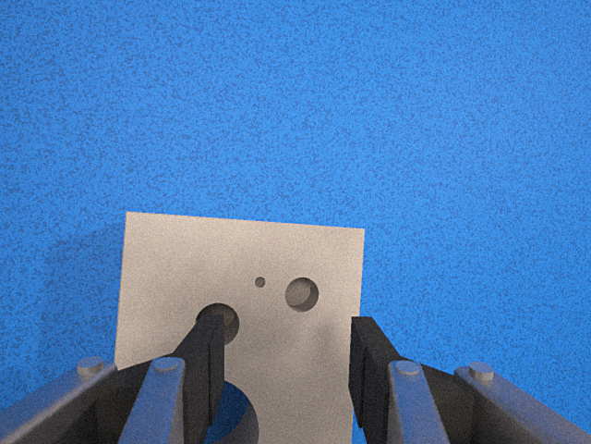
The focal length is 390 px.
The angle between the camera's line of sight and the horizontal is 78°.
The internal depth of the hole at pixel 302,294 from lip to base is 1.3 centimetres.
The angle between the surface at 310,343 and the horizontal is 0°.
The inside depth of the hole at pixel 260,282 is 0.4 centimetres.
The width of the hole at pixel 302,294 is 1.4 centimetres.
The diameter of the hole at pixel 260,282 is 0.4 centimetres.
